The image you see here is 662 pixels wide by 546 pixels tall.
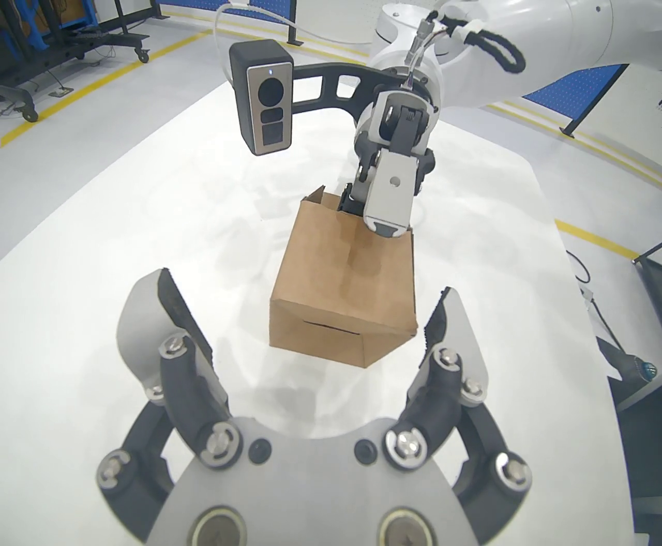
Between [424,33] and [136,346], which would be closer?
[136,346]

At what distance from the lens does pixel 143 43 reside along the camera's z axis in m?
1.951

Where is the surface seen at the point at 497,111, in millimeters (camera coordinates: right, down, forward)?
(1727, -1580, 2231)

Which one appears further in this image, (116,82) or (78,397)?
(116,82)

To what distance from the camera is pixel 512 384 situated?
8.44 inches

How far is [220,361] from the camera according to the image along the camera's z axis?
179mm

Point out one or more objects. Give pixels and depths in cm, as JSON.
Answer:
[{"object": "carton", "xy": [343, 274], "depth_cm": 14.5}, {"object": "black wheeled rack", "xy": [77, 40], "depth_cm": 140.2}]

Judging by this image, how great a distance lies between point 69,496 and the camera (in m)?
0.121

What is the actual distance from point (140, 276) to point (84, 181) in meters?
1.280

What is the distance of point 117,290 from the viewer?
0.191 m

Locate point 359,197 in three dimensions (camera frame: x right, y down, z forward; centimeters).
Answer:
(3.0, -5.5, 17.2)

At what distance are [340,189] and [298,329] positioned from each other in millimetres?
215

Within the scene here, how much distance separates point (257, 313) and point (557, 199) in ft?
7.330

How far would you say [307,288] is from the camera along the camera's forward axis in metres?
0.137

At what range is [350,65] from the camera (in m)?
0.181

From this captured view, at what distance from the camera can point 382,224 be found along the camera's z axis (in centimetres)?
13.4

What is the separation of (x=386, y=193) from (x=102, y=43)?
102.00 inches

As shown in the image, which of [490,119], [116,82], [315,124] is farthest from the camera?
[490,119]
